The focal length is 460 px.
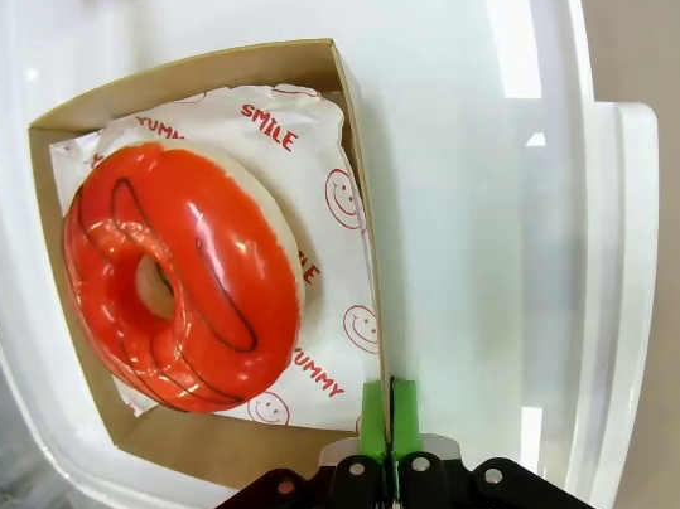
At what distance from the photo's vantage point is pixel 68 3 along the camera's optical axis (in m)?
0.156

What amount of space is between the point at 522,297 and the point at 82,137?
0.162m

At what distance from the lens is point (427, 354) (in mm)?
147

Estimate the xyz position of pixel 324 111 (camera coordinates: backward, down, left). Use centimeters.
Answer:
(-11.9, -3.9, 0.4)

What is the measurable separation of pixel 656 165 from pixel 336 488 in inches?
4.15

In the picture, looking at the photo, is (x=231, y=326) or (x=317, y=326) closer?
(x=231, y=326)

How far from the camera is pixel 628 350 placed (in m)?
0.104

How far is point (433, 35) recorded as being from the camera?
0.389 feet

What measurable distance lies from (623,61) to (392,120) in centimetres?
7.3

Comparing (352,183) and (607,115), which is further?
(352,183)

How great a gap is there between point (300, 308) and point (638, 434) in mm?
134

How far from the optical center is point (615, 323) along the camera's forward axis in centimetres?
10.4

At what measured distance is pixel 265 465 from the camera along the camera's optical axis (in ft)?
0.521

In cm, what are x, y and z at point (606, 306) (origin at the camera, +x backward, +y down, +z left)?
(-10.5, 1.3, -6.9)

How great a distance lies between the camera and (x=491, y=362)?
14.1cm

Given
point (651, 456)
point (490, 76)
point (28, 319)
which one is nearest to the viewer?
point (490, 76)

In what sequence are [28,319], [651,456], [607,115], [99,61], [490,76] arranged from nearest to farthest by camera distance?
[607,115], [490,76], [651,456], [99,61], [28,319]

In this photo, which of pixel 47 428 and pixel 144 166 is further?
pixel 47 428

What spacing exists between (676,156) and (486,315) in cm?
7.9

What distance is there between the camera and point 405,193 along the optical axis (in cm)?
13.5

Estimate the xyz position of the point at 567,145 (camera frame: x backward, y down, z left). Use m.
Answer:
(-0.110, -0.030, -0.060)

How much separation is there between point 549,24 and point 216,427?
185 millimetres

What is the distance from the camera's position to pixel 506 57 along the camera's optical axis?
0.113 metres
